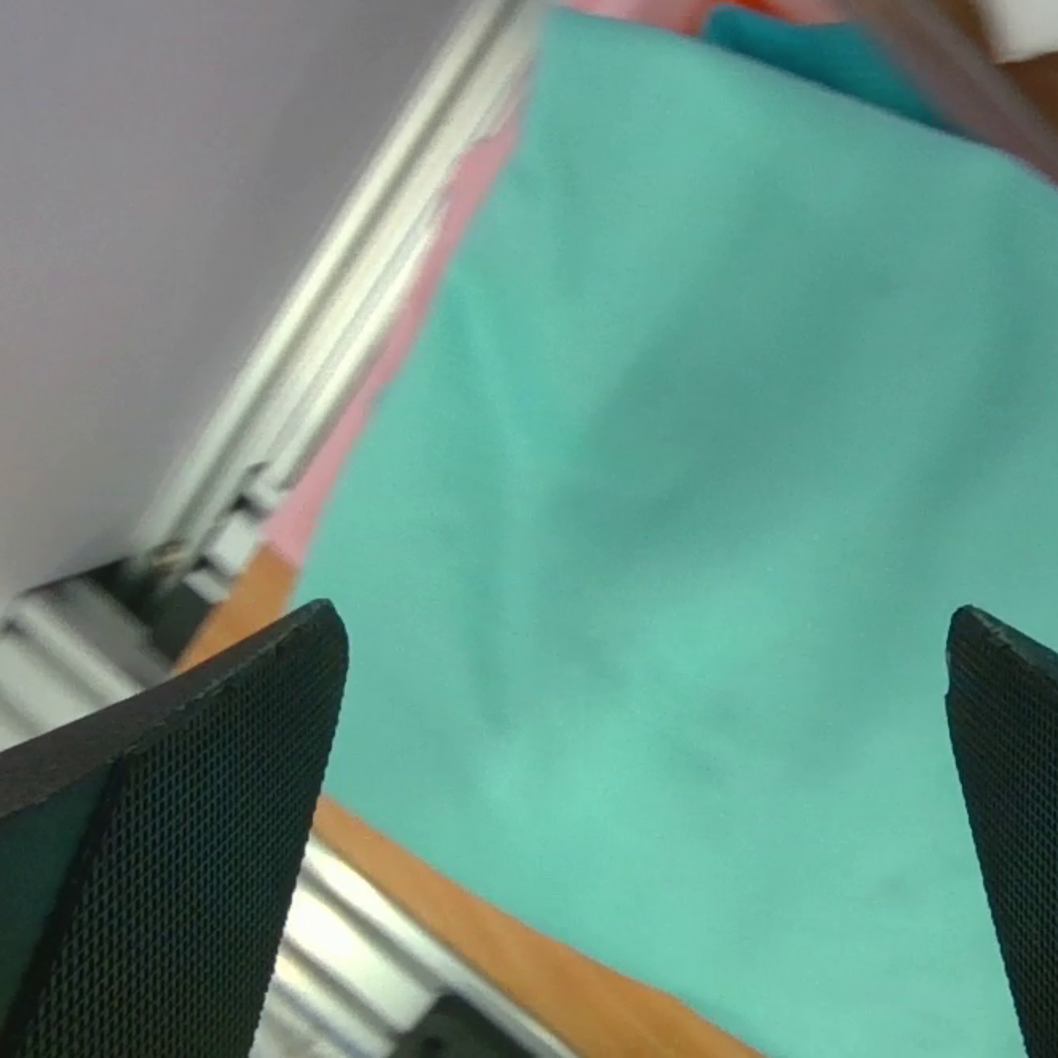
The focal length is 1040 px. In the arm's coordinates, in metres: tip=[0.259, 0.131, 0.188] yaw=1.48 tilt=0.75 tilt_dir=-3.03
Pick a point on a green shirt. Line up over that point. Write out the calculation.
Green shirt: pixel (860, 461)
Going straight down, the gripper lands at: (718, 525)
Offset right in the image ≈ 0.031 m
Offset up in the image ≈ 0.015 m
Image right, in the arm's axes = (cos(yaw), sin(yaw)) = (cos(1.48), sin(1.48)) = (0.091, 0.996)
Image up, in the arm's axes = (-sin(yaw), cos(yaw)) = (-0.996, 0.091)
Move = offset right × image right + offset up × image up = 0.031 × (0.091, 0.996) + 0.015 × (-0.996, 0.091) = (-0.012, 0.032) m
Goal = tip + move = (0.259, 0.131) + (-0.012, 0.032) = (0.247, 0.163) m
Length of the move = √((-0.012)² + 0.032²) = 0.034 m
Already lined up (within 0.02 m)? 0.034 ≥ 0.02, so no
